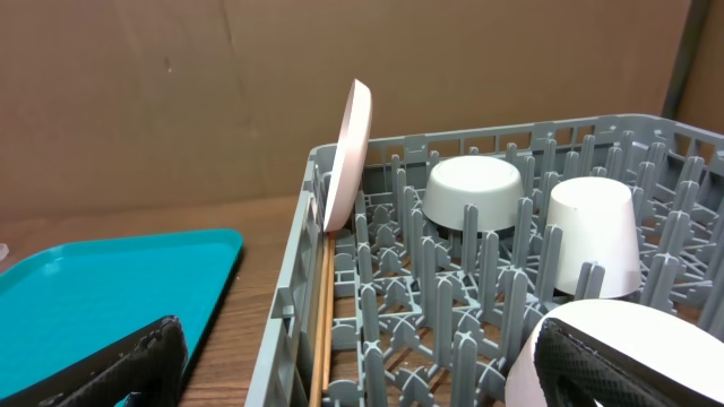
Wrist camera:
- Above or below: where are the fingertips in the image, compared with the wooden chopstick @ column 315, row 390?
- above
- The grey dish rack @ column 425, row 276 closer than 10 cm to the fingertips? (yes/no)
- no
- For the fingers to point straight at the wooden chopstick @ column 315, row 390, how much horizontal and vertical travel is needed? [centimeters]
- 3.0 cm left; 14.7 cm down
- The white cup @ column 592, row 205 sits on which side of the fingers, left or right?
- right
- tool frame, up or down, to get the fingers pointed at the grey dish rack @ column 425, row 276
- down
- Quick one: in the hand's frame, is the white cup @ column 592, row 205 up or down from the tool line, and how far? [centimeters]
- 4.8 cm down
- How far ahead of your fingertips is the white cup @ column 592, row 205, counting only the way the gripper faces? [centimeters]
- 18.4 cm
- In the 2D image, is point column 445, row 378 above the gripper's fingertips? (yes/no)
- no
